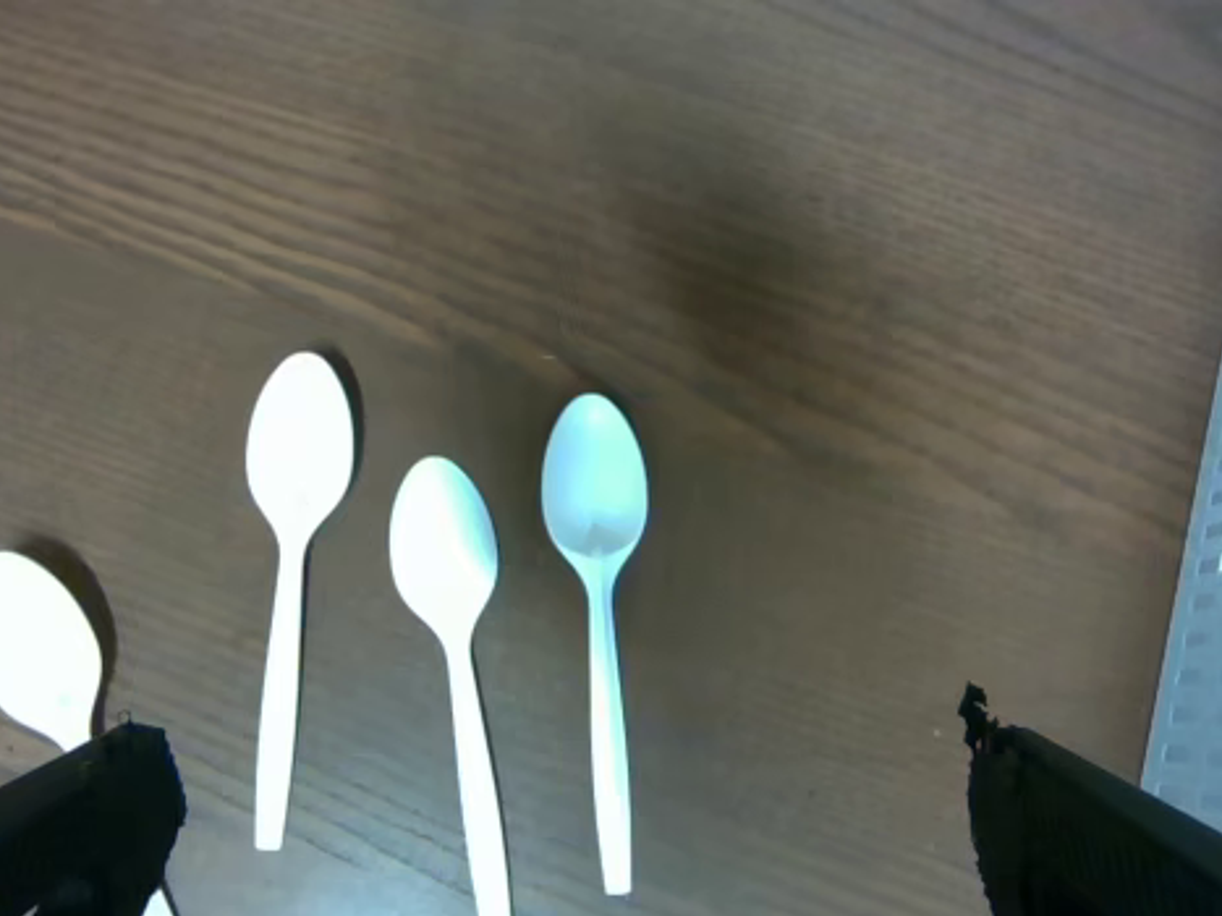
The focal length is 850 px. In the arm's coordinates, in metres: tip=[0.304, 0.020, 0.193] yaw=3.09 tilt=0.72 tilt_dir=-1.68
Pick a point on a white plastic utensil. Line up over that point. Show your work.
White plastic utensil: at (299, 459)
Going straight down, the gripper lands at: (531, 726)
Gap right in the image ≈ -0.084 m
Gap up in the image ≈ 0.091 m
Image right, in the arm's axes = (cos(yaw), sin(yaw)) = (cos(3.09), sin(3.09)) = (-0.999, 0.052)
Image up, in the arm's axes = (-sin(yaw), cos(yaw)) = (-0.052, -0.999)
Move = gap right · image right + gap up · image up = -0.084 · (-0.999, 0.052) + 0.091 · (-0.052, -0.999) = (0.079, -0.095) m
Target = tip + move = (0.304, 0.020) + (0.079, -0.095) = (0.383, -0.075) m
Distance to move = √(0.079² + (-0.095)²) = 0.124 m
Lined up already (within 0.02 m)? 0.124 ≥ 0.02, so no
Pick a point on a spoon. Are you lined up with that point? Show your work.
Spoon: at (595, 488)
Going straight down, the gripper lands at: (531, 726)
Gap right in the image ≈ 0.021 m
Gap up in the image ≈ 0.081 m
Image right, in the arm's axes = (cos(yaw), sin(yaw)) = (cos(3.09), sin(3.09)) = (-0.999, 0.052)
Image up, in the arm's axes = (-sin(yaw), cos(yaw)) = (-0.052, -0.999)
Move = gap right · image right + gap up · image up = 0.021 · (-0.999, 0.052) + 0.081 · (-0.052, -0.999) = (-0.025, -0.080) m
Target = tip + move = (0.304, 0.020) + (-0.025, -0.080) = (0.279, -0.060) m
Distance to move = √((-0.025)² + (-0.080)²) = 0.084 m
Lined up (within 0.02 m)? 0.084 ≥ 0.02, so no
